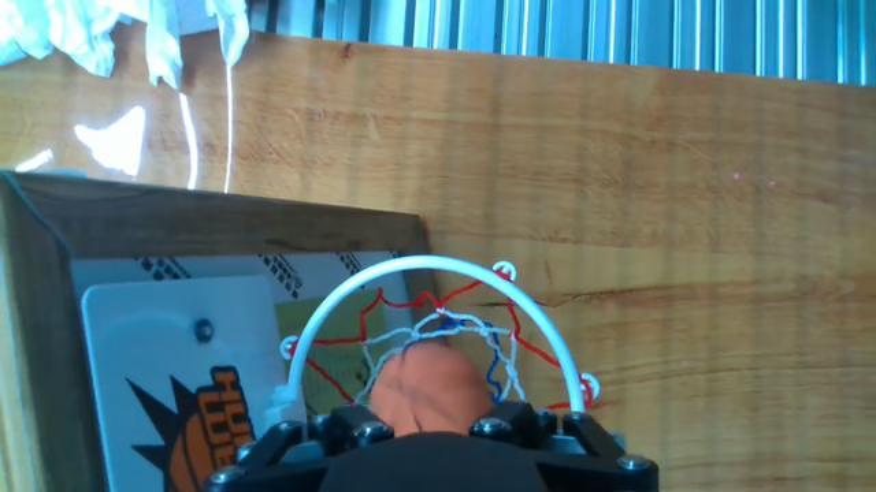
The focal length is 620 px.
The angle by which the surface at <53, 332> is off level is 73°.
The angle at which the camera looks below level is 83°.
